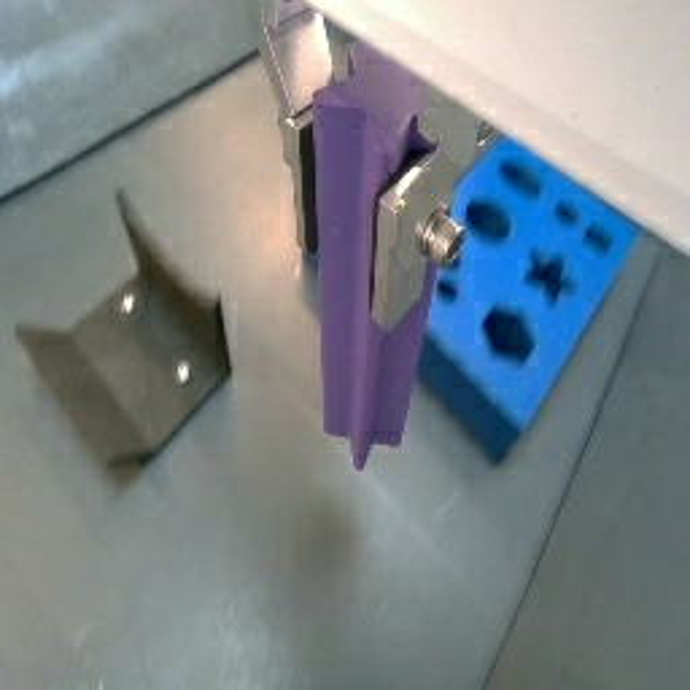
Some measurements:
How far off is the surface at (567,392) from the surface at (144,435) in mm? Roughly is fine. Number only.
=> 356
Is the surface at (144,586) nearer to the point the photo was taken from than the surface at (214,276)?
=> Yes
Find the distance between the surface at (567,392) and the camera. In mm, please. Roughly is fine. Number only.
=> 372
